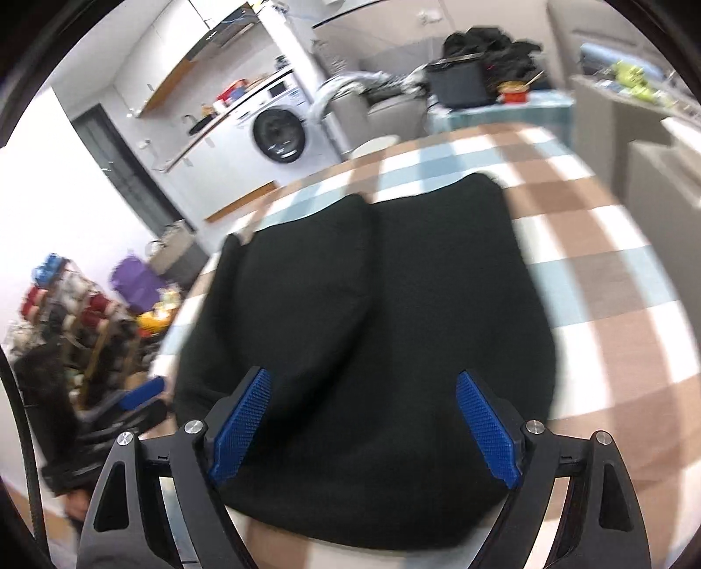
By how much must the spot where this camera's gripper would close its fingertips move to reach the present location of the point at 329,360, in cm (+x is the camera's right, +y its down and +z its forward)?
(-2.6, 0.7, 6.9)

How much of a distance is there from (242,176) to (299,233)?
2.230 m

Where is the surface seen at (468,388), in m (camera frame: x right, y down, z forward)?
(0.041, 0.033, 0.093)

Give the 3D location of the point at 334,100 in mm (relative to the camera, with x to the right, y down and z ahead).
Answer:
(-163, -1219, 1258)

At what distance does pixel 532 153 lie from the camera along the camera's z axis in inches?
11.51

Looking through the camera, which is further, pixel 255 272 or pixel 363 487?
pixel 255 272

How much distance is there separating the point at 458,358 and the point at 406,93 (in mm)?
1607

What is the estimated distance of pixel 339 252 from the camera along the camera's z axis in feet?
0.921

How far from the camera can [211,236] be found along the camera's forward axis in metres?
2.278

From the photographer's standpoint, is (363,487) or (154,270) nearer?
(363,487)

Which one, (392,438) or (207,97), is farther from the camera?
(207,97)

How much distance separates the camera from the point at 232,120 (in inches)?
62.23

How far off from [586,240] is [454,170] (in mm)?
225

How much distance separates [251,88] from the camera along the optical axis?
56.02 inches

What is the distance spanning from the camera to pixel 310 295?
259 millimetres

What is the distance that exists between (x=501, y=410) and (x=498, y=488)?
0.083 metres

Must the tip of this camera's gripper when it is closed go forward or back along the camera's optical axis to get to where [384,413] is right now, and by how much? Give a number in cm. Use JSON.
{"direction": "forward", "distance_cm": 3.8}

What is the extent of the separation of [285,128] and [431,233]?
1959mm

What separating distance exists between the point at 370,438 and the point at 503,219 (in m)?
0.221

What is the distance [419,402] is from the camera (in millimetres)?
162

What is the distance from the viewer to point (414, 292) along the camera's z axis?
0.710 feet

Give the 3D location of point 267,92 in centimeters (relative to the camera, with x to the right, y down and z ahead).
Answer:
(-68.0, -151.1, 138.4)

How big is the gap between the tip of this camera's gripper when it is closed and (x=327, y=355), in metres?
0.075

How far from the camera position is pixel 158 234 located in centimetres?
200.9

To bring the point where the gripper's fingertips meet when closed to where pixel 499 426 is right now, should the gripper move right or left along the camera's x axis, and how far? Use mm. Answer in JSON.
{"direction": "right", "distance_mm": 40}

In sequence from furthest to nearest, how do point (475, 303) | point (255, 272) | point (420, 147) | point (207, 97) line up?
point (207, 97) → point (420, 147) → point (255, 272) → point (475, 303)

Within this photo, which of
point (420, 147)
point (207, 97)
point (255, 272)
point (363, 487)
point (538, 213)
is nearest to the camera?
point (363, 487)
